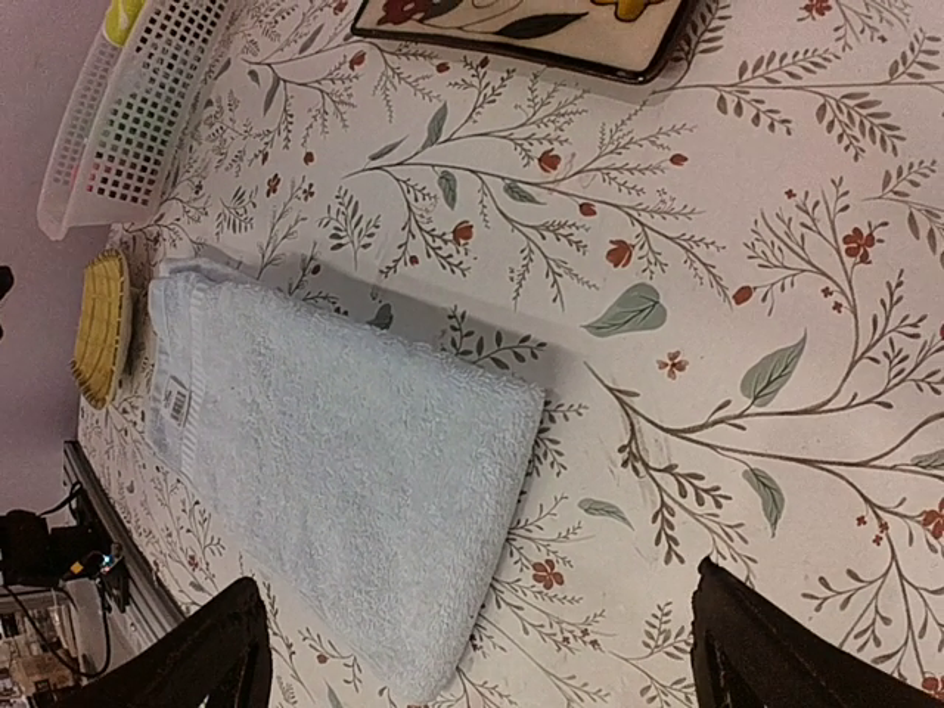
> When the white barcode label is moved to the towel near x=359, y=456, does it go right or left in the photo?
right
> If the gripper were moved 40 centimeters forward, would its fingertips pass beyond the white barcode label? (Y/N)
Y.
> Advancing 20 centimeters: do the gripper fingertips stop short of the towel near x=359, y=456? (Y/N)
N.
